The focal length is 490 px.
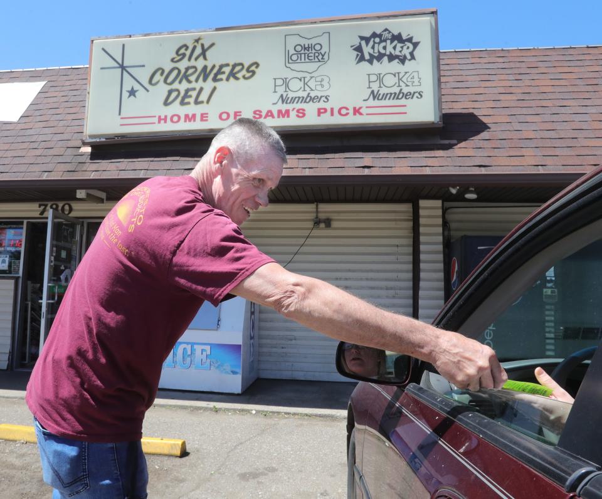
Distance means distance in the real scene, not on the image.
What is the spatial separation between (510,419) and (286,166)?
5.59m

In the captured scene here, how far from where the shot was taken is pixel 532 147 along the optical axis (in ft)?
21.4

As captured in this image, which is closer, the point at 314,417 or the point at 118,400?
the point at 118,400

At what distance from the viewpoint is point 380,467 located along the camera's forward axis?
183 cm

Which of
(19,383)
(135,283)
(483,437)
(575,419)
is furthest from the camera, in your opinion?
(19,383)

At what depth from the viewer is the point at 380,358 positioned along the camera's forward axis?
6.22 feet

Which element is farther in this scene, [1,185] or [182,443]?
[1,185]

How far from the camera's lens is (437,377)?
6.59 feet

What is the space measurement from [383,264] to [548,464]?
668 cm

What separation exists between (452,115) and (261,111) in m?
2.84

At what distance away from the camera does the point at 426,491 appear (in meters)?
1.33

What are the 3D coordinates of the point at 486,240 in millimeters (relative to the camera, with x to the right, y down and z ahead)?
(2492, -122, 6621)

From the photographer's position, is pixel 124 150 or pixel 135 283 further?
pixel 124 150

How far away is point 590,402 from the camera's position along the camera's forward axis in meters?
1.02

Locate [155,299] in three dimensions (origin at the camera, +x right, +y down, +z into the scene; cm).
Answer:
(-46, 16, 154)

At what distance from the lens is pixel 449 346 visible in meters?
1.27

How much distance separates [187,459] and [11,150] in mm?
5784

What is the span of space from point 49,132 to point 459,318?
8115 mm

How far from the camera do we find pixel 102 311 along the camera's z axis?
60.0 inches

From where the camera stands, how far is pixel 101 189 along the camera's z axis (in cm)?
705

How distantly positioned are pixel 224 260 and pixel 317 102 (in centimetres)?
608

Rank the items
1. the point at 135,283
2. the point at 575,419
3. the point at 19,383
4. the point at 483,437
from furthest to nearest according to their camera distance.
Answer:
1. the point at 19,383
2. the point at 135,283
3. the point at 483,437
4. the point at 575,419

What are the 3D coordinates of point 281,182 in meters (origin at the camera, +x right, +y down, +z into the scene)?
(-0.26, -0.88, 6.49)
